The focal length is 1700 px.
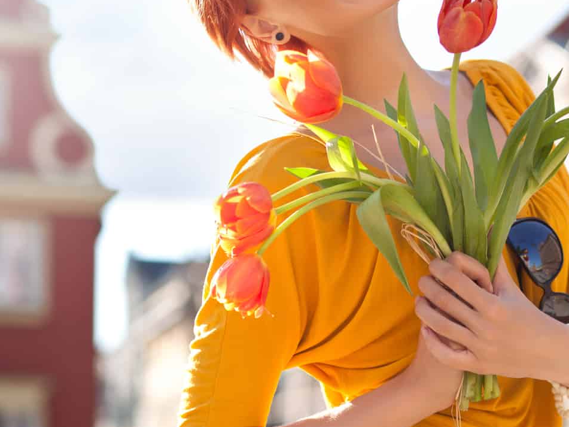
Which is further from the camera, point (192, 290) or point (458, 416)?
point (192, 290)

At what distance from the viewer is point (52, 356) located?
26.6m

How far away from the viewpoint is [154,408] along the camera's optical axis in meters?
54.9

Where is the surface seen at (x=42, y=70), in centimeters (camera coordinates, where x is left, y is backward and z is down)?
(380, -2661, -223)

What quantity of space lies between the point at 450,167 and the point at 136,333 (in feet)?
188

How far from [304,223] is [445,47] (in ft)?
0.92

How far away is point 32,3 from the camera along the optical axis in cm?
2681

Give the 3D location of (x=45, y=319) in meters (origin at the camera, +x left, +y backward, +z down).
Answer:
(3.75, -26.62, 1.66)

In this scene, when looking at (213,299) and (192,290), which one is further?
(192,290)

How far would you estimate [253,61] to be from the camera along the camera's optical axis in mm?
2458

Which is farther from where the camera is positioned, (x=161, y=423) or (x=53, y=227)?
(x=161, y=423)

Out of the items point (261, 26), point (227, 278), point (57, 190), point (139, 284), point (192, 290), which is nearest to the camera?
point (227, 278)

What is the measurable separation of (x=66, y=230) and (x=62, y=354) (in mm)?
1938

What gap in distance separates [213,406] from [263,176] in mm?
305

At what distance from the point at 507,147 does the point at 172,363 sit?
164 feet

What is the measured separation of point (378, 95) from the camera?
2.37 m

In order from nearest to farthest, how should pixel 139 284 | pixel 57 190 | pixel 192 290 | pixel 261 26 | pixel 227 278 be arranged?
1. pixel 227 278
2. pixel 261 26
3. pixel 57 190
4. pixel 192 290
5. pixel 139 284

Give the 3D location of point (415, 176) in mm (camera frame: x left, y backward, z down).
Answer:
(-155, -2015, -43)

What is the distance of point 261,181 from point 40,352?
2476 cm

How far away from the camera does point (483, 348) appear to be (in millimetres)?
2012

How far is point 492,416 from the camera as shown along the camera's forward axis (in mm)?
2121

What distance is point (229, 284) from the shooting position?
194 centimetres

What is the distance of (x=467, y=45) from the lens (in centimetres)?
206
